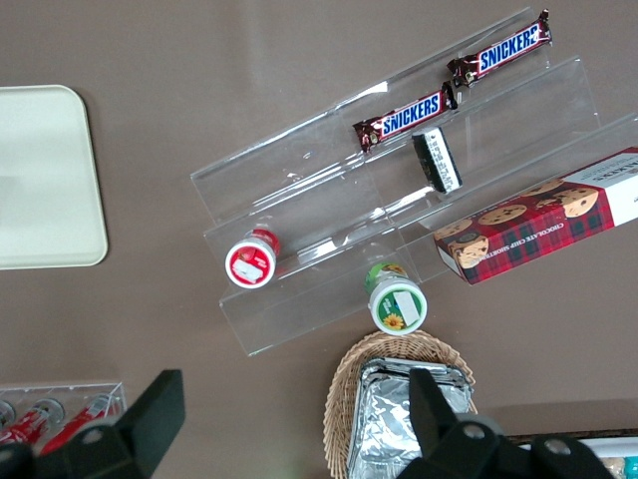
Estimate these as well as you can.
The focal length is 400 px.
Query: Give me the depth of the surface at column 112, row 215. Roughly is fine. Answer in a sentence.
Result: I'd estimate 569 mm.
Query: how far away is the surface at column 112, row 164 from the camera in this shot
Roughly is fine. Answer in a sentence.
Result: I'd say 553 mm.
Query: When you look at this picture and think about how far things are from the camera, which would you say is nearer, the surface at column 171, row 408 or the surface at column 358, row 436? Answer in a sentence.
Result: It looks like the surface at column 171, row 408 is nearer.
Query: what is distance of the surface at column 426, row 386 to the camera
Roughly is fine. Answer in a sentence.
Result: That's 123 mm.
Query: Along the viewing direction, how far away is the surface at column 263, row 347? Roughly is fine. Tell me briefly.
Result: Around 493 mm.
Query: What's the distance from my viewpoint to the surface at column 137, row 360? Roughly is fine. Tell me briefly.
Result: Close to 623 mm.
